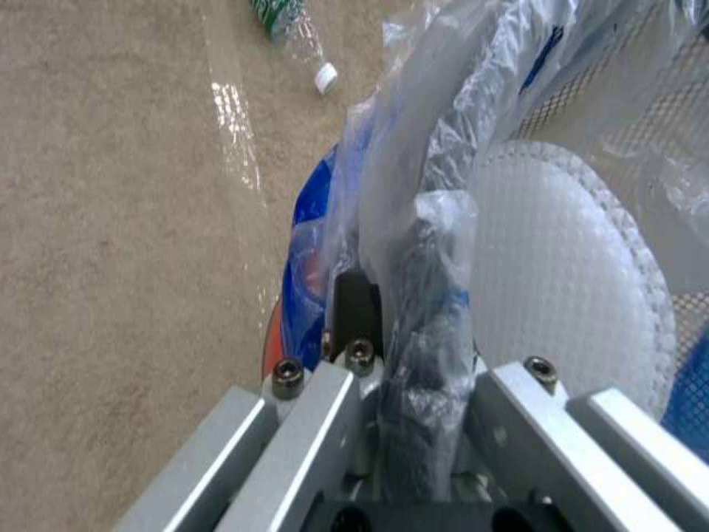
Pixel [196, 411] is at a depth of 370 mm.
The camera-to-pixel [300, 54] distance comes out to 525 mm.
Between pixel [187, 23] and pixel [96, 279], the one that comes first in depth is pixel [96, 279].
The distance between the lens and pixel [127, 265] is 380 mm.
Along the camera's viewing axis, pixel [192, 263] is 407 mm out.
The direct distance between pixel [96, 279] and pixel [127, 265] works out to 29 mm.
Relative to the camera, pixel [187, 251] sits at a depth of 407 mm.
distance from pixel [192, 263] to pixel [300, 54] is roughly 277 mm
